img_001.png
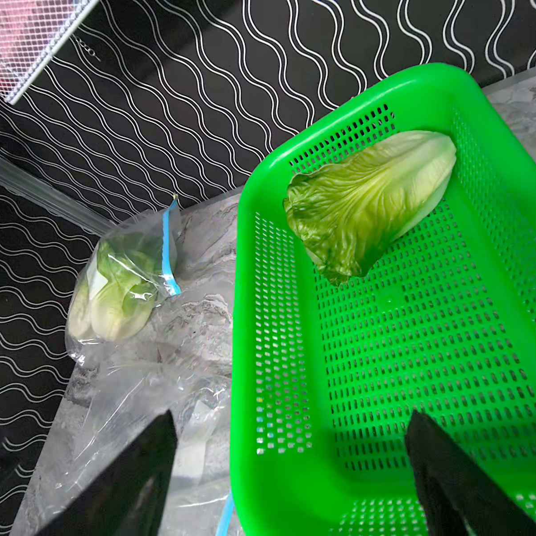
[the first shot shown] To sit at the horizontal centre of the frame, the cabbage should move left.
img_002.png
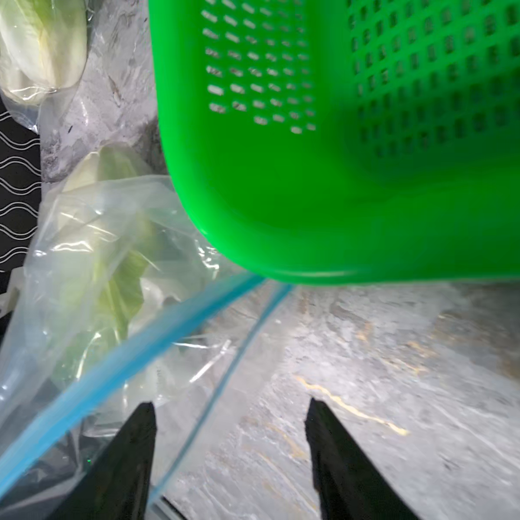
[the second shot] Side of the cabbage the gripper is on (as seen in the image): right
